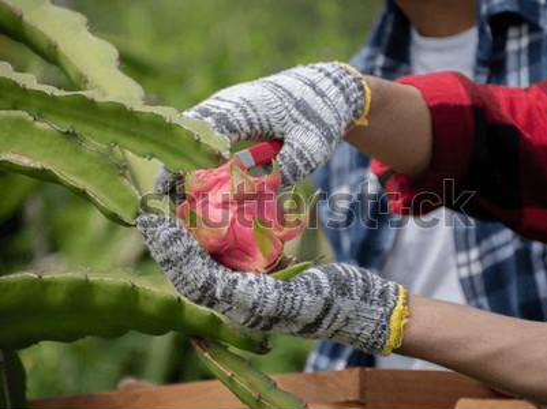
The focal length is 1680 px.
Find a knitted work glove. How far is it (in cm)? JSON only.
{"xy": [278, 299], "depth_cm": 125.1}
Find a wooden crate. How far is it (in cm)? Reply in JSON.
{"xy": [308, 389], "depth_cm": 146.9}
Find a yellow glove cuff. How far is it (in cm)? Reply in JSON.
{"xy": [397, 322], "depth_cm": 132.9}
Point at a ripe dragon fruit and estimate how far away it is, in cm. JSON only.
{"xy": [239, 216], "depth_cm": 123.5}
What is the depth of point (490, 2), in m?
1.71
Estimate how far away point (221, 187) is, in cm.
123.0
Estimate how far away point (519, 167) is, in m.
1.54
